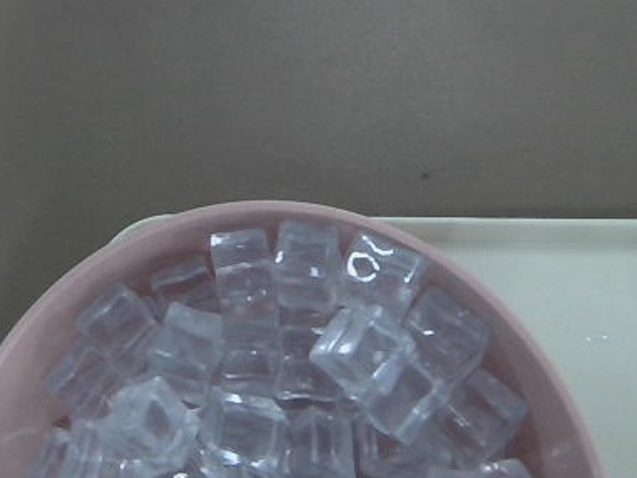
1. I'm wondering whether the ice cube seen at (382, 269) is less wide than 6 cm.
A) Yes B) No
A)
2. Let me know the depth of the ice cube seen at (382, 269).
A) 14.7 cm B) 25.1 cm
B)
